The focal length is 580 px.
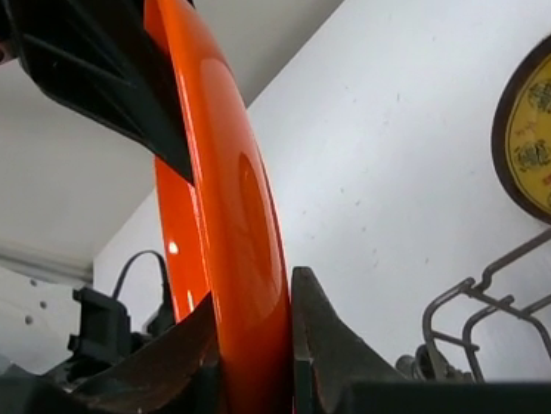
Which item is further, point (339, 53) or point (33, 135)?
point (33, 135)

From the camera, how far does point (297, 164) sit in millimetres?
580

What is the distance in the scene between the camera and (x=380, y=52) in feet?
1.762

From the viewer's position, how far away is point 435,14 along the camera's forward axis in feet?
1.627

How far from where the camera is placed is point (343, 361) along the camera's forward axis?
0.084m

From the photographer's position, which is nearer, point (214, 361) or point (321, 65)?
point (214, 361)

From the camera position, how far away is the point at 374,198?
1.571ft

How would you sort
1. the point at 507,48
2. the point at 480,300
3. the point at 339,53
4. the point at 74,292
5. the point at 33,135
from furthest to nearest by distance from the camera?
1. the point at 33,135
2. the point at 339,53
3. the point at 74,292
4. the point at 507,48
5. the point at 480,300

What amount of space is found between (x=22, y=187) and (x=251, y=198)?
0.747 m

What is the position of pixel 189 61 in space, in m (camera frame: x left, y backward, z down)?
(0.017, -0.113, -0.028)

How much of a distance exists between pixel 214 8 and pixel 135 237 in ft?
1.133

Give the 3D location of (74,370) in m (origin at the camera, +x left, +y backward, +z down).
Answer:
(0.172, -0.501, 0.140)

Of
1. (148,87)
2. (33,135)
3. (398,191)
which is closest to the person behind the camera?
(148,87)

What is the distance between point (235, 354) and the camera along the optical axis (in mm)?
96

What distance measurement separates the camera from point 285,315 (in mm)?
108

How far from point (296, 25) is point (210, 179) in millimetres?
586

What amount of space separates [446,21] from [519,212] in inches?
7.70

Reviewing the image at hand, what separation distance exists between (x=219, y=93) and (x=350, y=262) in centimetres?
37.5

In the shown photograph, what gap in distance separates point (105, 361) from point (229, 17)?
14.87 inches

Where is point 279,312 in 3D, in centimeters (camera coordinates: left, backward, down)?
(-0.1, -10.6, 1.9)

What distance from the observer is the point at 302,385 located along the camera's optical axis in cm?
7.6

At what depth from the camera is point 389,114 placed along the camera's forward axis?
1.636 feet

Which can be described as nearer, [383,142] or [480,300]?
[480,300]
